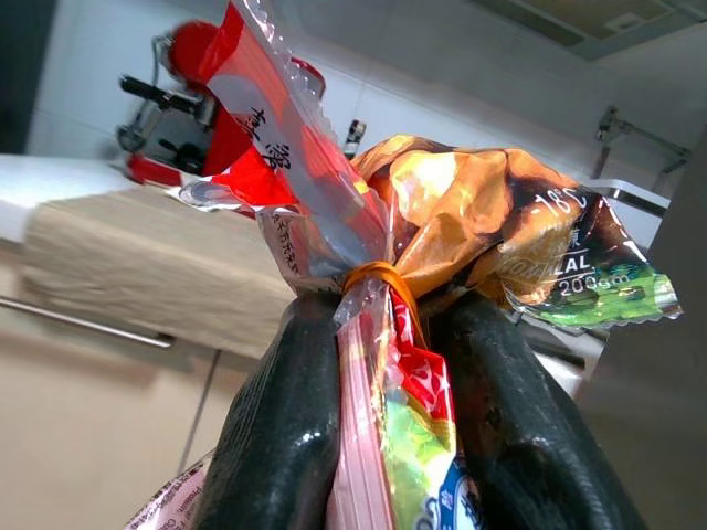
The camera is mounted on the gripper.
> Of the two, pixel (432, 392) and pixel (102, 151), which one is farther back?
pixel (102, 151)
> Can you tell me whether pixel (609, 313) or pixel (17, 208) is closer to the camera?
pixel (609, 313)
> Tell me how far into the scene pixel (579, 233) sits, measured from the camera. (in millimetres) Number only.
88
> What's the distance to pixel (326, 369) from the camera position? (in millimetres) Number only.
62
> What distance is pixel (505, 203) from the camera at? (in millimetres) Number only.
82
